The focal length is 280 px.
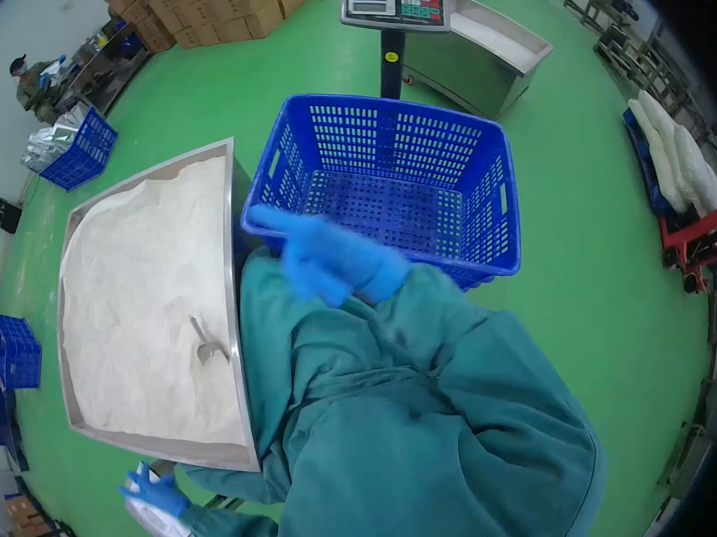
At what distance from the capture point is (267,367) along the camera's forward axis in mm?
490

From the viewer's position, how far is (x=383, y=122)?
0.709 metres

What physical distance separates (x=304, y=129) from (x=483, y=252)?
0.626 meters

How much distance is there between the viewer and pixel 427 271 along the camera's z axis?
32.4 centimetres

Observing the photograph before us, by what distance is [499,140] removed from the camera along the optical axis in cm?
61.5

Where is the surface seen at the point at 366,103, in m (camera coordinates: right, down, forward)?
(0.034, -0.438, 0.640)

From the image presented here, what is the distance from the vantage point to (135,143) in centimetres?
144.9

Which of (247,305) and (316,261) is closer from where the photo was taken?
(316,261)

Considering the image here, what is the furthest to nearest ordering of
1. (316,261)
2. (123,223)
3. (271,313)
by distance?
(123,223), (271,313), (316,261)

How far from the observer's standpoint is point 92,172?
130.1 cm

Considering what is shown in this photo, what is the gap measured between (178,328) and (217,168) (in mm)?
509

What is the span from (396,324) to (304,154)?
705mm

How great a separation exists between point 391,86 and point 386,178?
0.379 m

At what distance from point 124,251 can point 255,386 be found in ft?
2.097

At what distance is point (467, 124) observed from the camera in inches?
25.20

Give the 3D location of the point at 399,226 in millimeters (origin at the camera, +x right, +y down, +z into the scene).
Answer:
(142, -146, 940)

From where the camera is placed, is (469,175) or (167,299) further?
(469,175)

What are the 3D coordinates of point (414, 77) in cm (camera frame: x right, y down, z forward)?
(37.0, -113.8, 133.7)

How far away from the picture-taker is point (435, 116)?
2.117 ft

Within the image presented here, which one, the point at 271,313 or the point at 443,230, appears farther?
the point at 443,230

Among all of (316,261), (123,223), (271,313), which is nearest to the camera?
(316,261)

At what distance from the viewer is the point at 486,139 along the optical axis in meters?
0.660

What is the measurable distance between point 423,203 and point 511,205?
43.3cm
